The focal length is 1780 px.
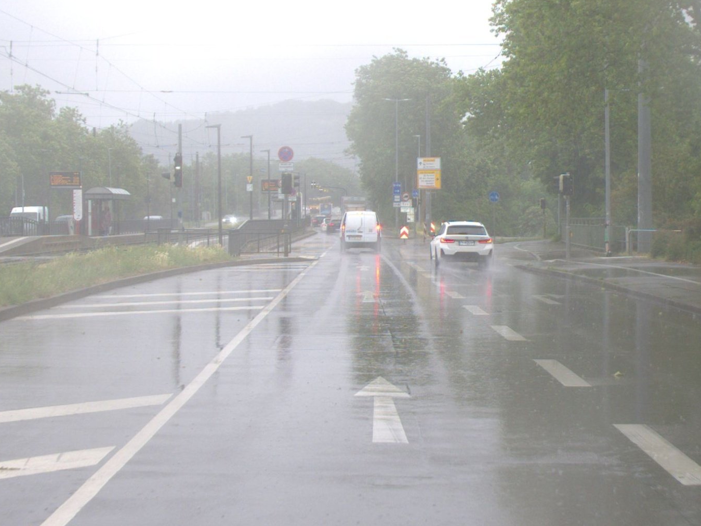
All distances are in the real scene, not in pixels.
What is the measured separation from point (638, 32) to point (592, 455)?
113 feet

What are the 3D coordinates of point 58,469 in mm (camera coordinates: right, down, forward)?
(-1735, 1224, 10672)

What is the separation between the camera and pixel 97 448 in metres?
11.6

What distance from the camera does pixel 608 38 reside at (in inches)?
1798

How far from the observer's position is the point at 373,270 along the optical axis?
7638 centimetres

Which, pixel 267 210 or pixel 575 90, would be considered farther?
pixel 267 210

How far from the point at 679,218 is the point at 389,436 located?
172 feet

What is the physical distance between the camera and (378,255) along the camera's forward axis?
7639cm

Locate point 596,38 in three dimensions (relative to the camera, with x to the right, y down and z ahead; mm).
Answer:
(6289, -5694, 45244)

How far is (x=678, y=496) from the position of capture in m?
9.82

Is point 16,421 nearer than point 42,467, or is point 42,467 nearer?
point 42,467

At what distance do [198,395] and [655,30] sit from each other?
1053 inches

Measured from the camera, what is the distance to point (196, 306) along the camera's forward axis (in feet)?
92.2

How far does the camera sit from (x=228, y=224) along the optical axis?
59.7 metres

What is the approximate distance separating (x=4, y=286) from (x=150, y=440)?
1684cm

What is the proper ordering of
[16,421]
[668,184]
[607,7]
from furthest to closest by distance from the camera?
1. [668,184]
2. [607,7]
3. [16,421]

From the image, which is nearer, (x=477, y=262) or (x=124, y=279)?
(x=124, y=279)

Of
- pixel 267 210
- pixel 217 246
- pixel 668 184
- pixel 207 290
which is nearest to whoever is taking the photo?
pixel 207 290

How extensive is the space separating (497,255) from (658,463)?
143ft

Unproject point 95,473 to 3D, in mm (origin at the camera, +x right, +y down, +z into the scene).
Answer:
(-1536, 1258, 10784)

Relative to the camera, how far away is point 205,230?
59.7 m

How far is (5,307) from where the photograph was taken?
24.8m

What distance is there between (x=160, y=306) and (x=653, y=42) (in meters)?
16.5
